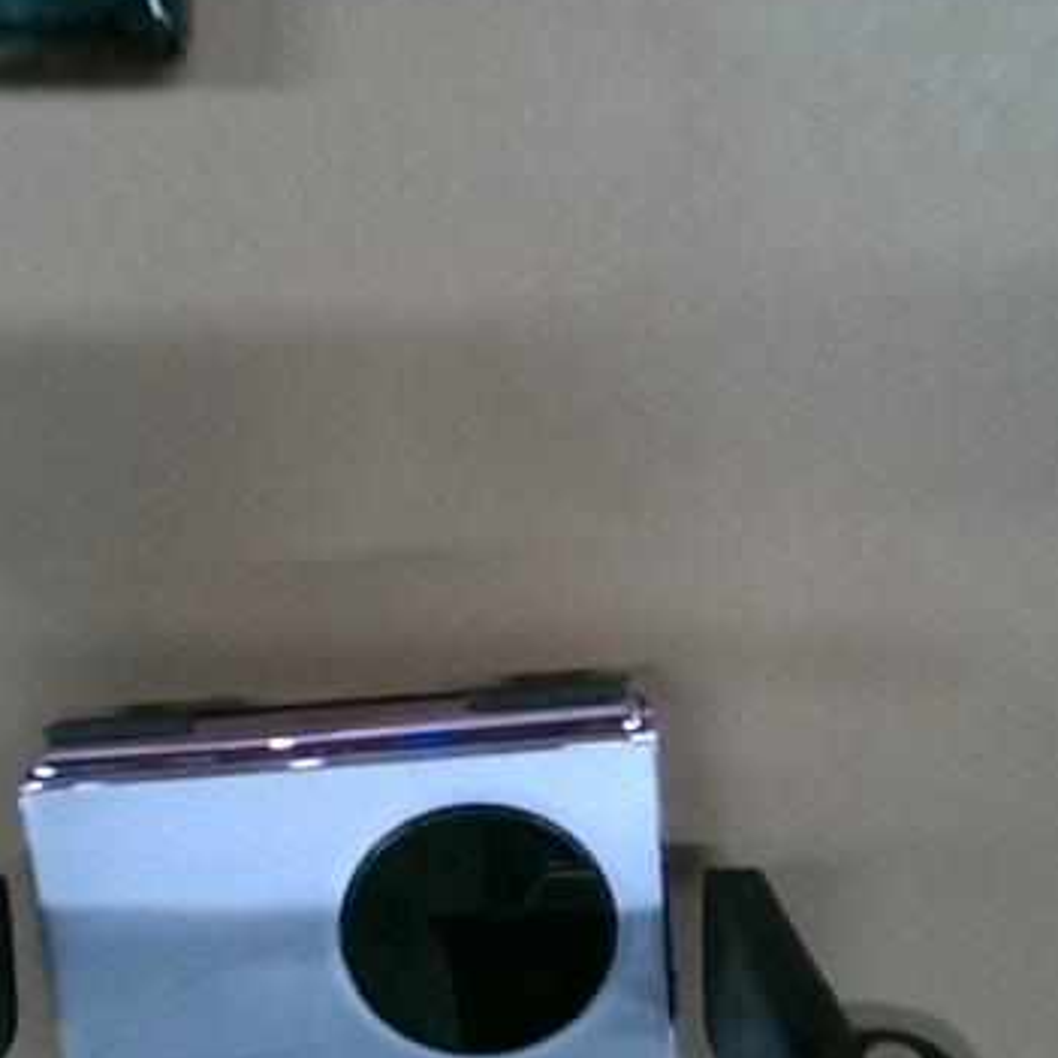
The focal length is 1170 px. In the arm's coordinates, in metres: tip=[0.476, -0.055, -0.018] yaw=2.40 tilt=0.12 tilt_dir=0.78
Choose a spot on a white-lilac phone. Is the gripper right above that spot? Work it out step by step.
White-lilac phone: at (218, 920)
Going straight down, the gripper lands at: (364, 894)
Gap right in the picture ≈ -0.014 m
Gap up in the picture ≈ 0.014 m (measured parallel to the ground, though from here the point appears below the landing spot)
Picture right, in the arm's axes = (cos(yaw), sin(yaw)) = (cos(2.40), sin(2.40)) = (-0.737, 0.675)
Picture up, in the arm's axes = (-sin(yaw), cos(yaw)) = (-0.675, -0.737)
Move = gap right × picture right + gap up × picture up = -0.014 × (-0.737, 0.675) + 0.014 × (-0.675, -0.737) = (0.001, -0.020) m
Target = tip + move = (0.476, -0.055) + (0.001, -0.020) = (0.477, -0.075) m
Length of the move = √(0.001² + (-0.020)²) = 0.02002 m
Lined up (within 0.02 m)? 0.02002 ≥ 0.02, so no
